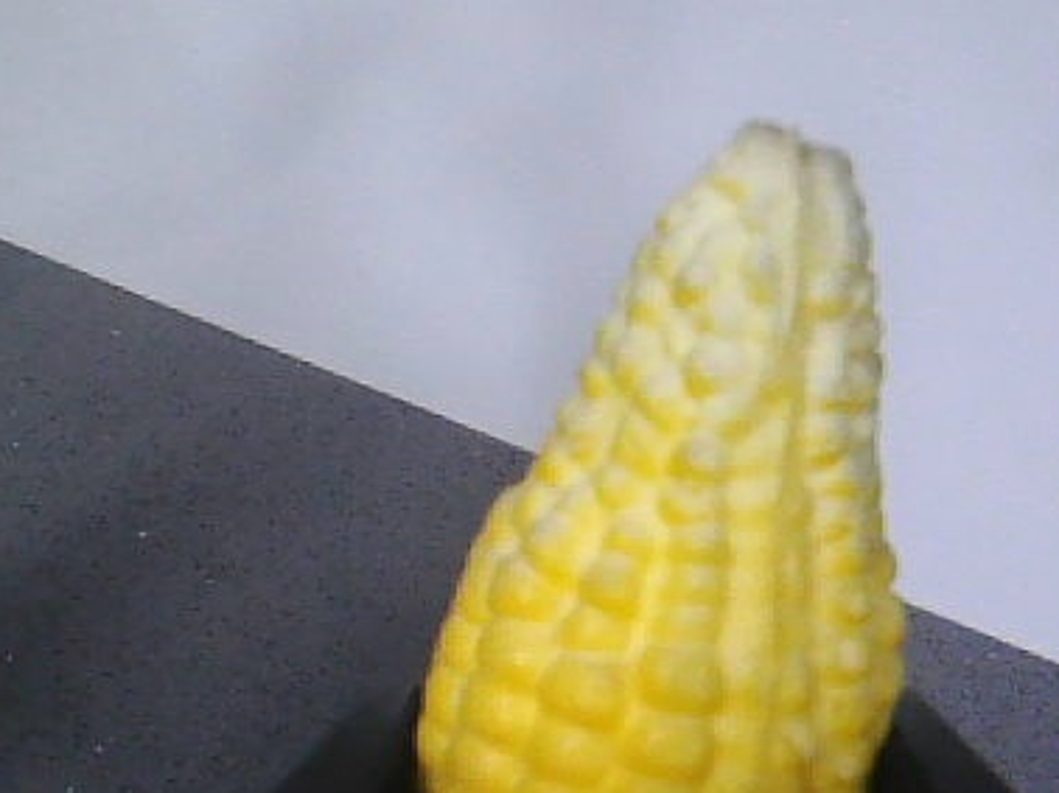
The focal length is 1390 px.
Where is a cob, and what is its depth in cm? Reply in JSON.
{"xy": [662, 685], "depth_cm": 9.1}
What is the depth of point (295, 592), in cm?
65.5
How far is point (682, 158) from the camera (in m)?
0.606
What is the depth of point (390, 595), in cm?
65.9
